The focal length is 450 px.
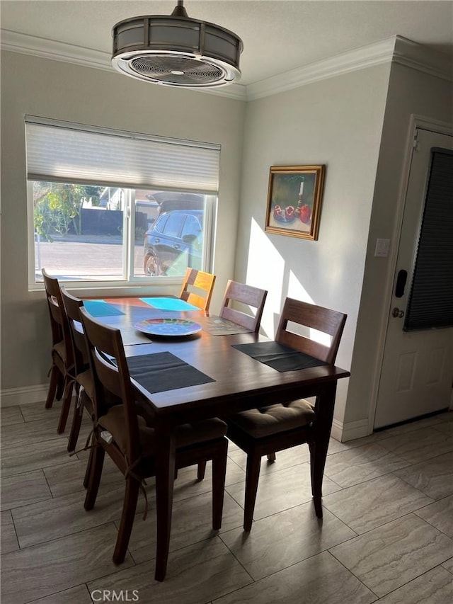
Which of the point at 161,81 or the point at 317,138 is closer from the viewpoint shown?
the point at 161,81

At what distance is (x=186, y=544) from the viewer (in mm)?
1963

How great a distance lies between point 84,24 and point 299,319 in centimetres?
207

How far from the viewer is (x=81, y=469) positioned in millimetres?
2445

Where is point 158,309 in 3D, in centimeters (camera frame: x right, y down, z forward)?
(-45, 5, 298)

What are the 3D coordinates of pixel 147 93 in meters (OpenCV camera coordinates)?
(-0.58, -1.52, 3.26)

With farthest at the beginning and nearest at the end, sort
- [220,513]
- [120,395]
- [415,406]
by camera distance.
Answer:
[415,406], [220,513], [120,395]

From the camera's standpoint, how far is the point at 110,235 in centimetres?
346

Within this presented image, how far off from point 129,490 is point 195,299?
1.77 metres

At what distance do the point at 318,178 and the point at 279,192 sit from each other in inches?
16.8

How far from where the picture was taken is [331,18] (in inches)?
89.8

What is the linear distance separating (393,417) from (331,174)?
176 centimetres

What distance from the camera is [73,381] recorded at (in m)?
2.53

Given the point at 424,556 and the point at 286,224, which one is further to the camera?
the point at 286,224

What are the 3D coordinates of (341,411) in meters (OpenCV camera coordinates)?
(0.76, 0.72, 2.95)

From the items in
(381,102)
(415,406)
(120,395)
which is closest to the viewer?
(120,395)

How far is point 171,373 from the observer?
1.88 meters

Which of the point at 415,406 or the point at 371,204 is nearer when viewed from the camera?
the point at 371,204

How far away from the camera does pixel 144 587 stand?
173cm

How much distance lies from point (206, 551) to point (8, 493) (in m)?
1.05

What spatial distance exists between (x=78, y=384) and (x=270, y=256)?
1.78 meters

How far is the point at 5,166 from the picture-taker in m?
2.88

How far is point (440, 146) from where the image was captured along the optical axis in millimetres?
2898
